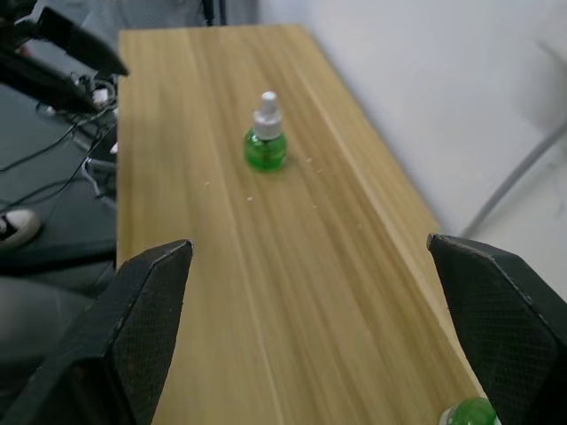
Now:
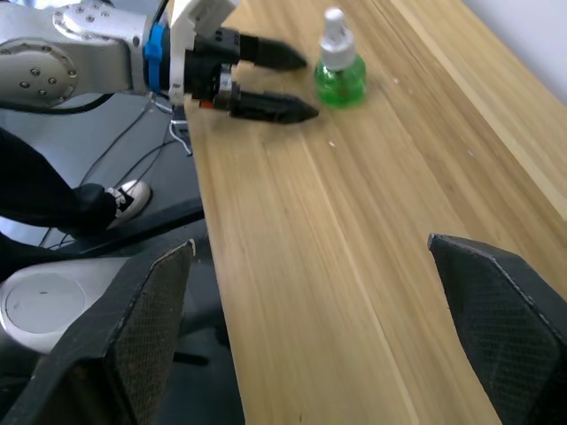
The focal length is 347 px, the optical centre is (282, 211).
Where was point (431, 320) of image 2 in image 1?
[313, 358]
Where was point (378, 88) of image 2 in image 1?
[294, 162]
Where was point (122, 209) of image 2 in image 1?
[1, 239]
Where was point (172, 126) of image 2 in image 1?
[86, 163]
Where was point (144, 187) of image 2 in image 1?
[35, 220]
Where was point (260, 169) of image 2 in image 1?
[181, 209]
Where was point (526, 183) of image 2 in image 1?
[396, 255]
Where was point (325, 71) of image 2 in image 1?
[254, 139]
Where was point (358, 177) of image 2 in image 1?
[267, 231]
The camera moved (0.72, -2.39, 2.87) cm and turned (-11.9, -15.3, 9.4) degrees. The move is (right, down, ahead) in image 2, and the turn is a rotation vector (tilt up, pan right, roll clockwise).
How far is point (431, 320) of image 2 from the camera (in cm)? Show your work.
In image 1: (313, 358)
Lens distortion: small
Without the rotation = (313, 358) rotated by (11.9, 15.3, -9.4) degrees = (424, 271)
Shift in y = 271 − 320 = -49 px
Pixels from centre = 271 − 211 = 60 px
Depth = (focal length × move down − pixels from centre × move ahead) ÷ shift = (347 × (-2.39) − 60 × 2.87) ÷ (-49) = (-829.33 − 172.2) ÷ (-49) = -1001.53 ÷ (-49) = 20.4 cm
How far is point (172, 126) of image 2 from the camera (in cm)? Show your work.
In image 1: (86, 163)
Lens distortion: small
Without the rotation = (86, 163) rotated by (11.9, 15.3, -9.4) degrees = (179, 120)
Shift in x = 179 − 172 = 7 px, too small to triangulate
Depth by eye ≈ 111.9 cm
